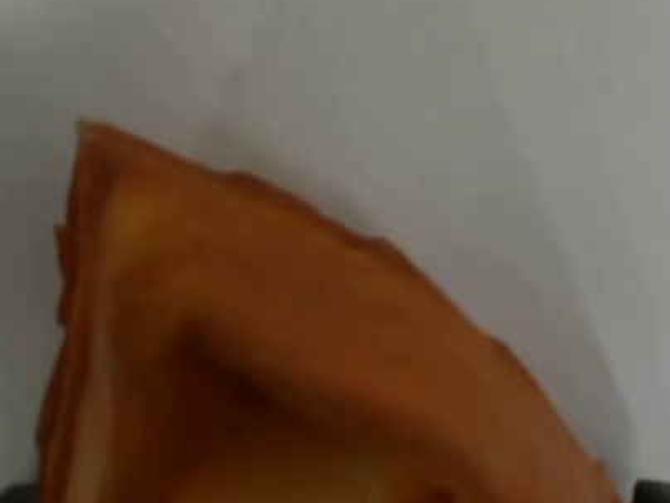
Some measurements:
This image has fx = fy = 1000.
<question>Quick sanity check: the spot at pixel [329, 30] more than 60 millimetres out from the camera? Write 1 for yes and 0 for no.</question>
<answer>1</answer>
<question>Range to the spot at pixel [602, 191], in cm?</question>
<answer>11.9 centimetres.</answer>
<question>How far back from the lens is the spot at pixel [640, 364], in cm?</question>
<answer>12.6 centimetres.</answer>
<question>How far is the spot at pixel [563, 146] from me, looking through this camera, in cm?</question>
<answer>11.7 centimetres.</answer>
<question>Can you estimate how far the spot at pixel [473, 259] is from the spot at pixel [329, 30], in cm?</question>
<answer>3.1 centimetres.</answer>
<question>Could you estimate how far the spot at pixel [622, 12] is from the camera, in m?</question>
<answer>0.114 metres.</answer>
